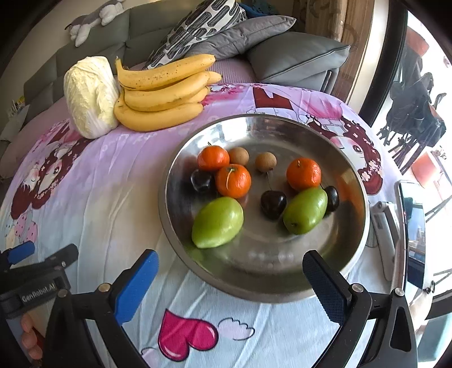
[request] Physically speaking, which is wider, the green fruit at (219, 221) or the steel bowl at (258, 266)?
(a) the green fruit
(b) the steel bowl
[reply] b
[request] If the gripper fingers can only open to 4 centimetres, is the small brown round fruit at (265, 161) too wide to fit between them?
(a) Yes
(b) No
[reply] b
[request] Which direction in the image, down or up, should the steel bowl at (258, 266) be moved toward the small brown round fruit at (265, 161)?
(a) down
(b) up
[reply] b
